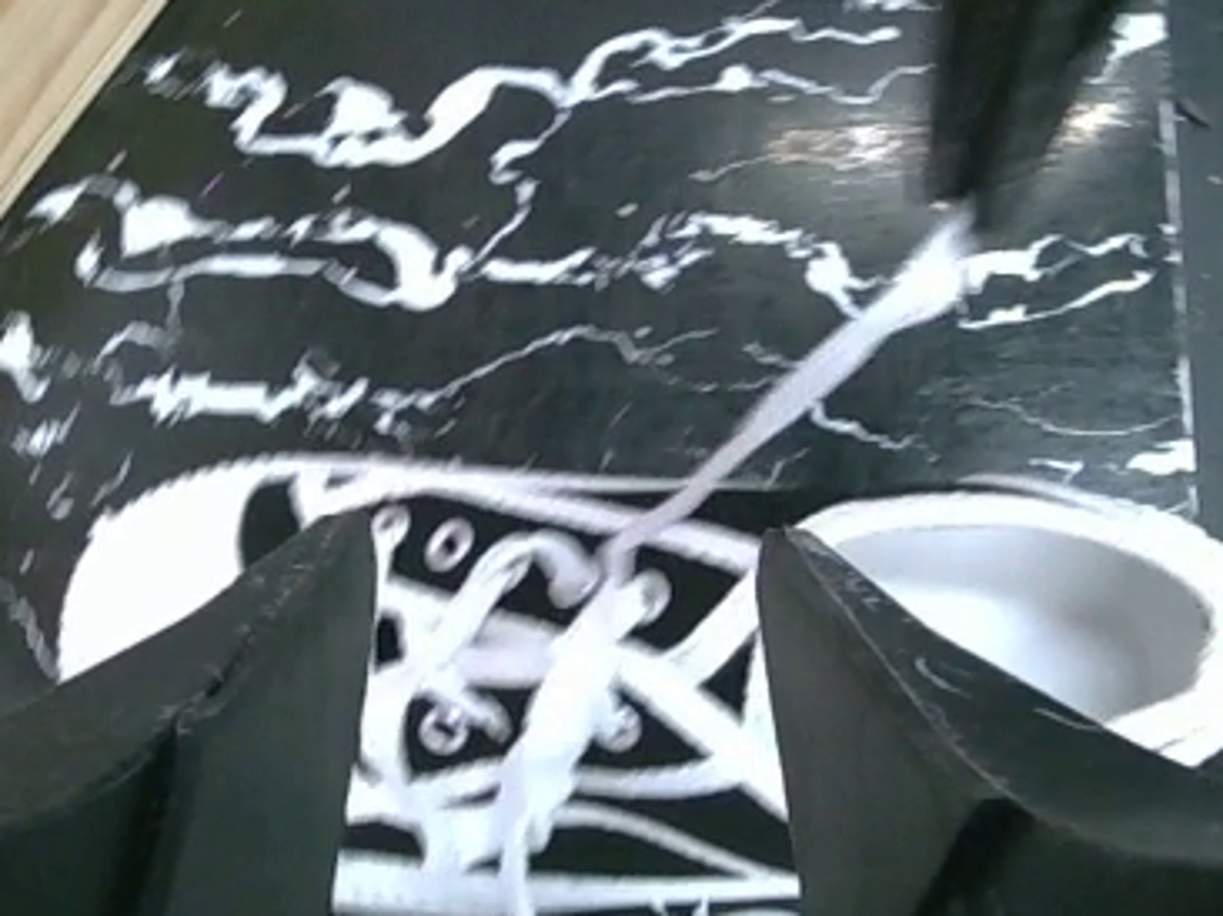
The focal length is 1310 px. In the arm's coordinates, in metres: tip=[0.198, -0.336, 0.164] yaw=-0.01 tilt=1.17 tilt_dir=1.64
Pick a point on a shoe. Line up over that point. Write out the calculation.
Shoe: pixel (563, 733)
Spot straight below the gripper: (648, 637)
Gap right in the picture ≈ -0.016 m
Gap up in the picture ≈ -0.015 m
Picture right, in the arm's axes = (cos(yaw), sin(yaw)) = (cos(-0.01), sin(-0.01)) = (1.000, -0.010)
Picture up, in the arm's axes = (-sin(yaw), cos(yaw)) = (0.010, 1.000)
Move = gap right × picture right + gap up × picture up = -0.016 × (1.000, -0.010) + (-0.015) × (0.010, 1.000) = (-0.016, -0.015) m
Goal = tip + move = (0.198, -0.336) + (-0.016, -0.015) = (0.182, -0.351) m
Distance to move = √((-0.016)² + (-0.015)²) = 0.022 m
Lined up before the move (within 0.02 m)? 0.022 ≥ 0.02, so no
